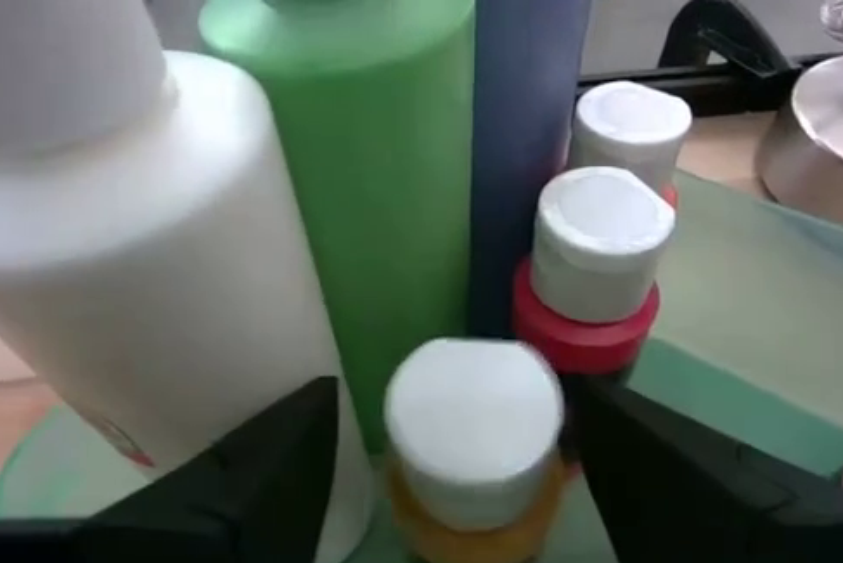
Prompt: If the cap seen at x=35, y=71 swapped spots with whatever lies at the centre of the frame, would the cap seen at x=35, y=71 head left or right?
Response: right

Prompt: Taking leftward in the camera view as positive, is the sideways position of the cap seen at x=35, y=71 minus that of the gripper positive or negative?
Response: positive

